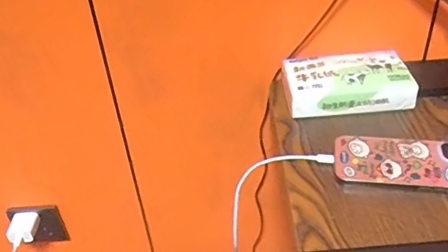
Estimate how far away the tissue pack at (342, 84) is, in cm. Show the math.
Opposite edges: (285, 88), (413, 77)
Physical size ≈ 15.4 cm
Size in the image = √((413 − 285)² + (88 − 77)²) = 128 px
Focal length ≈ 460 px
Distance = focal length × physical size / size in the image = 460 × 15.4 / 128 = 55.3 cm
